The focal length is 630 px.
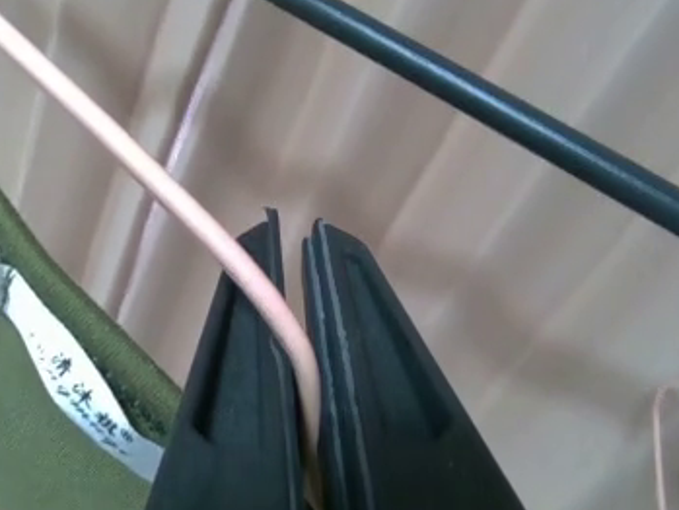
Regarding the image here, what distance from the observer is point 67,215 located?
759 mm

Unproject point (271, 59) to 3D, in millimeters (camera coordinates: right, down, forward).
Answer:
(-64, -182, 593)

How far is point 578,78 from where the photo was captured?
53.6cm

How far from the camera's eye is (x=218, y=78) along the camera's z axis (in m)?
0.614

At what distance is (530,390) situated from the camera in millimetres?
664

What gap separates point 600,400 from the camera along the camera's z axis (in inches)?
25.36

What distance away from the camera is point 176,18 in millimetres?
602

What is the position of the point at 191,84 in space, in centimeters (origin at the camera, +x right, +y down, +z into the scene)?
(-14.8, -17.0, 62.4)

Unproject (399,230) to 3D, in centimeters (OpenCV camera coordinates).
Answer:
(5.7, -2.3, 63.5)

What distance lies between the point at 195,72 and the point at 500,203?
31.6 centimetres

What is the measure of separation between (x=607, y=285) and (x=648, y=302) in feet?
0.118

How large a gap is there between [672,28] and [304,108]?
295 mm

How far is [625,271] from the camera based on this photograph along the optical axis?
585 millimetres

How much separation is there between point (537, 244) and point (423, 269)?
10.8 centimetres

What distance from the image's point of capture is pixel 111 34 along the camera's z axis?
24.76 inches

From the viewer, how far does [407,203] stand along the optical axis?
62.0 centimetres

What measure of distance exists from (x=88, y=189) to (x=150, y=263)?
116 mm

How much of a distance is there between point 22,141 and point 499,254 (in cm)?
56.2
